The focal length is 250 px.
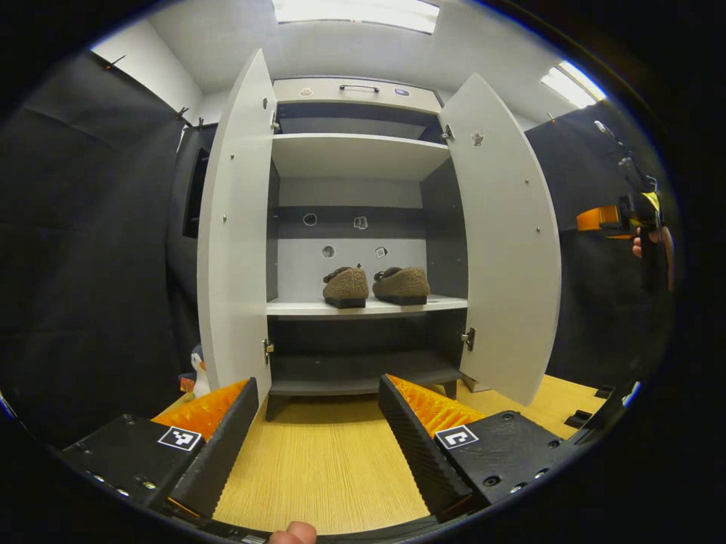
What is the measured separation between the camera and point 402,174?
71.3 centimetres

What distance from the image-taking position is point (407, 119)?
60.6 cm

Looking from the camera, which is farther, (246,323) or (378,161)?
(378,161)

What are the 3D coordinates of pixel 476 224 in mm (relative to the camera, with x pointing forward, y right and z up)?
(495, 257, 118)

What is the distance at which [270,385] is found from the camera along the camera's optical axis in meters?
0.447

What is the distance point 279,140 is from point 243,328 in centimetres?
48.1

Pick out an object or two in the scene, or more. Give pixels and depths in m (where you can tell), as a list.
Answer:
- cabinet (356, 98): 0.520 m
- bottom shelf (356, 374): 0.563 m
- wooden bench (326, 461)

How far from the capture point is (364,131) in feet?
2.257

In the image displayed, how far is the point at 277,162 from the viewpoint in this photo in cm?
58.5

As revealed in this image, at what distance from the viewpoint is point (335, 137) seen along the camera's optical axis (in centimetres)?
48.8

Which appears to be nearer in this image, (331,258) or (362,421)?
(362,421)

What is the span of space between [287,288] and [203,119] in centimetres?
133.4

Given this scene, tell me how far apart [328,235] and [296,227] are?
0.104 metres

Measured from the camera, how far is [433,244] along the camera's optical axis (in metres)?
0.738

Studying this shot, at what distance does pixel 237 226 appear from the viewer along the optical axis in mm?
292

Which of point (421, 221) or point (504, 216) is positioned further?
point (421, 221)

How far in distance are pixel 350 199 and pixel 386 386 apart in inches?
27.93

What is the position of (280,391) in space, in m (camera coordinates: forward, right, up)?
(0.446, -0.170, -0.296)
